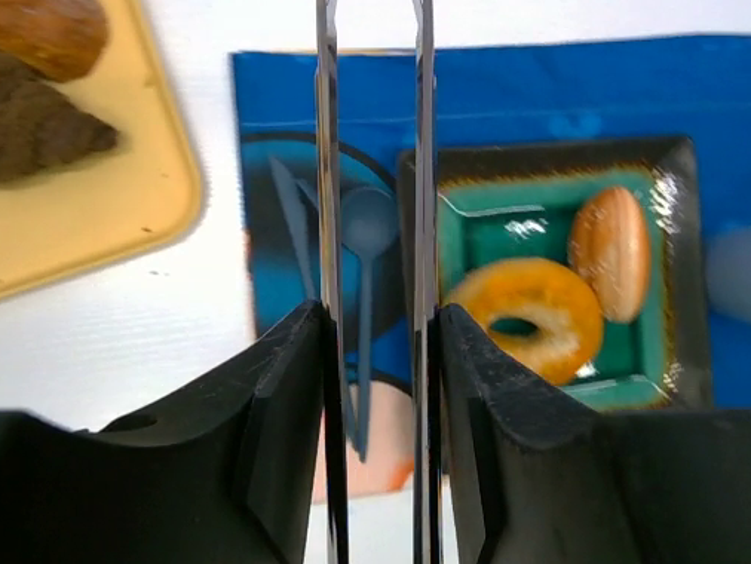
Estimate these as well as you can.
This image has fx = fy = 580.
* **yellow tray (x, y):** (x=92, y=221)
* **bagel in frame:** yes
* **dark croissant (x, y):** (x=9, y=125)
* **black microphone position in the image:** black microphone not found
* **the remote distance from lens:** remote not found
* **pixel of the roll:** (x=610, y=253)
